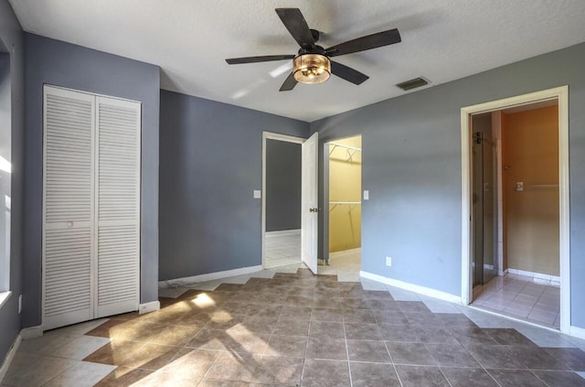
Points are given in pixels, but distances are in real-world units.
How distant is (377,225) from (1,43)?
3.88m

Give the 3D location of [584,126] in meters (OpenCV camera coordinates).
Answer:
(2.39, -0.55, 2.13)

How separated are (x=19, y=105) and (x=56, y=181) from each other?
612mm

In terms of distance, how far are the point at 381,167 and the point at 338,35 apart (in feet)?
6.36

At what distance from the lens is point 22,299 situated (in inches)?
80.6

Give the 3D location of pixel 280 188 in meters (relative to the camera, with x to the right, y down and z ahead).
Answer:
(-0.34, -0.12, 7.12)

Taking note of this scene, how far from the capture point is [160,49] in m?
2.34

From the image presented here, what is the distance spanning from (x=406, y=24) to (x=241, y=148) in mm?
2573

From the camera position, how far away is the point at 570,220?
7.20 feet

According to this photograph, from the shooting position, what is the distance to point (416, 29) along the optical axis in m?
1.99

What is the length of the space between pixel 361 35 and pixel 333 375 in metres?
2.48

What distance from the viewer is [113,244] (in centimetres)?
244

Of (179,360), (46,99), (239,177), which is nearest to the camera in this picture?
(179,360)

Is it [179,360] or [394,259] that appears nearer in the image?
[179,360]

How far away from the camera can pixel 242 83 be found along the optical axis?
9.82 feet

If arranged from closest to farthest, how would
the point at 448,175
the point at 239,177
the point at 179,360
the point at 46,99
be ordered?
the point at 179,360 → the point at 46,99 → the point at 448,175 → the point at 239,177

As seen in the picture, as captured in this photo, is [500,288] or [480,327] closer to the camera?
[480,327]

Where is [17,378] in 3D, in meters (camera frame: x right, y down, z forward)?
(-1.73, 1.16, 1.64)

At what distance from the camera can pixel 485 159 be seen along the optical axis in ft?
11.6

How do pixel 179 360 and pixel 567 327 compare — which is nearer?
pixel 179 360

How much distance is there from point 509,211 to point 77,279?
219 inches

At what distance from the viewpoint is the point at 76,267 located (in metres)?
2.27

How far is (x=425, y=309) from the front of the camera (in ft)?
8.80
